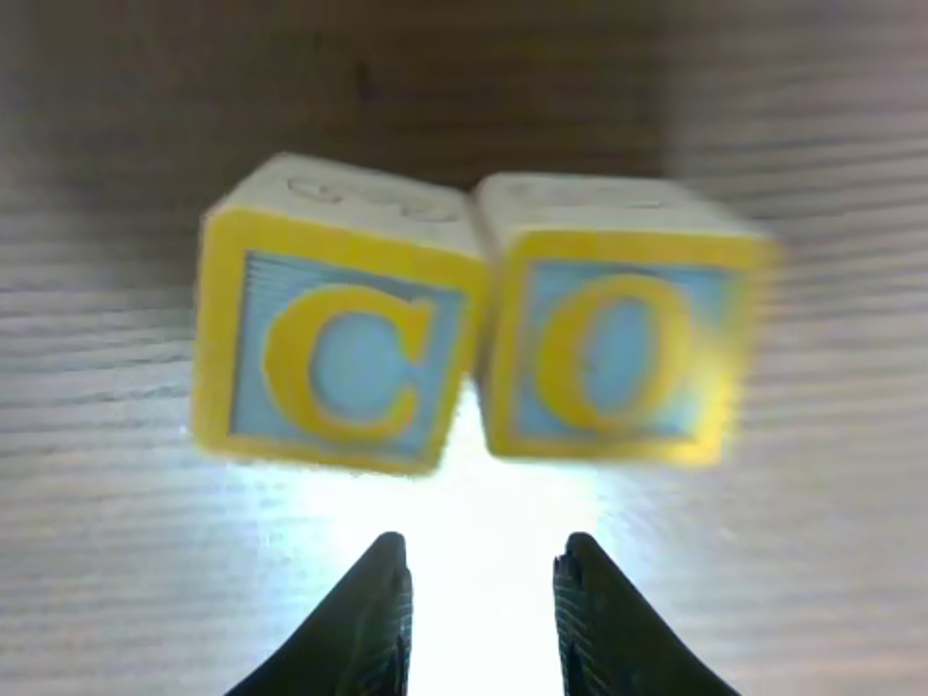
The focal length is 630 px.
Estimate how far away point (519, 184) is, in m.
0.087
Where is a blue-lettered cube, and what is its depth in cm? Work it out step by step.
Location: (343, 267)
Opposite edges: (199, 298), (478, 326)
Apparent size = √((478 − 199)² + (326 − 298)²) = 280 px
Physical size ≈ 2.9 cm
Depth = focal length × physical size / apparent size = 630 × 2.9 / 280 = 6.5 cm
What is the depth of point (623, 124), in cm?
9.0
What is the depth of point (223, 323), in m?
0.065
